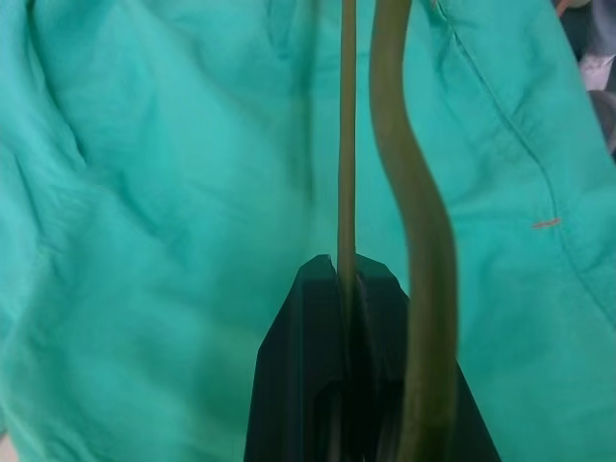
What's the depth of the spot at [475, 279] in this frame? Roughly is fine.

The depth is 16 centimeters.

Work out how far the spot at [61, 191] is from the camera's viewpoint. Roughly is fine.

It's roughly 16 centimeters from the lens.

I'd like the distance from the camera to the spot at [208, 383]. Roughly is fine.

I'd estimate 15 centimeters.

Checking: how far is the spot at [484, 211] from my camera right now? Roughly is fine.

I'd estimate 16 centimeters.

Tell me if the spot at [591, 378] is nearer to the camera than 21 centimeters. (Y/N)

Y.

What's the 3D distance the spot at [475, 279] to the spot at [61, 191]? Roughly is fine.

Somewhere around 18 centimeters.

